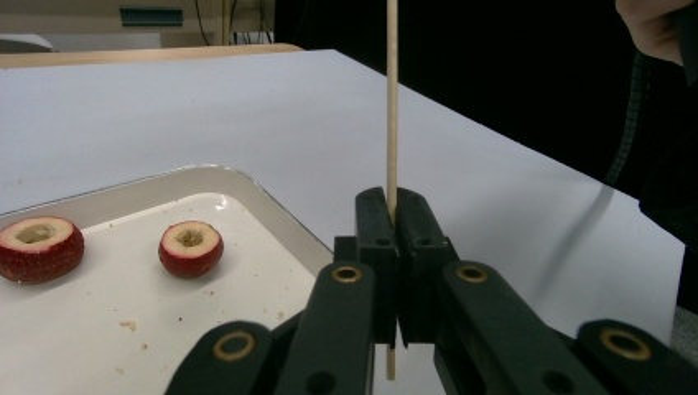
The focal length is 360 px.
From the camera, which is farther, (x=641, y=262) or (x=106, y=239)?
(x=641, y=262)

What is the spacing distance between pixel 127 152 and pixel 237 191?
0.307ft

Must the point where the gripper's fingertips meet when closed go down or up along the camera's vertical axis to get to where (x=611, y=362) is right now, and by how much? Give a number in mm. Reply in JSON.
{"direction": "down", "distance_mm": 18}

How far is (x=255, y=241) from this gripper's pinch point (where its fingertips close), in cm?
11.7

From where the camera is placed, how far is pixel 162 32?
132.6 cm

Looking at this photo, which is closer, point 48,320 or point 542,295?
point 48,320

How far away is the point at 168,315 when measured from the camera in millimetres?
161

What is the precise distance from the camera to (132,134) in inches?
10.75

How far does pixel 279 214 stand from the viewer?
0.212 m

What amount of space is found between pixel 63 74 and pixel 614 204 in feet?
1.777

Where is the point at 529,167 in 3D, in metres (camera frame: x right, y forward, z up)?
(0.195, 0.381, 0.032)

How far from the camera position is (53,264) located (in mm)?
156

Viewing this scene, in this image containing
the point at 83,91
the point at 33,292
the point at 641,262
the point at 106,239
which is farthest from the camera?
the point at 83,91

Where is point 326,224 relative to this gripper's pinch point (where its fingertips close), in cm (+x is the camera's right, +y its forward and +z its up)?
(-2.4, 12.5, -1.2)

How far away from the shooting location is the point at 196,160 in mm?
264

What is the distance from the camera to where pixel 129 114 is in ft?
0.969

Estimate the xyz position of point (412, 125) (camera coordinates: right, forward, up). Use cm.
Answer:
(7.4, 40.5, 8.1)

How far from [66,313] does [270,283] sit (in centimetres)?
8.8

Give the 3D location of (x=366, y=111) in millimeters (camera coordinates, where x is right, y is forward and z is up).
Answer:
(22, 411, 99)

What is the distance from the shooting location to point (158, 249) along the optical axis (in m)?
0.171

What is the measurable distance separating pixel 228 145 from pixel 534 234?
254 mm

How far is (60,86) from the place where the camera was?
307 millimetres

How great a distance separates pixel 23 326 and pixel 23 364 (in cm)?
1.8

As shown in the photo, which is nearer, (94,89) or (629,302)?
(629,302)

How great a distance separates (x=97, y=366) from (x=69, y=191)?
122 millimetres

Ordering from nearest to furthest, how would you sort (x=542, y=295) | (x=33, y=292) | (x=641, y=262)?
1. (x=33, y=292)
2. (x=542, y=295)
3. (x=641, y=262)

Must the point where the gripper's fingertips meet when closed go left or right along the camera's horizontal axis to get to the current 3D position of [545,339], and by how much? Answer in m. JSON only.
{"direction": "right", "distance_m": 0.020}
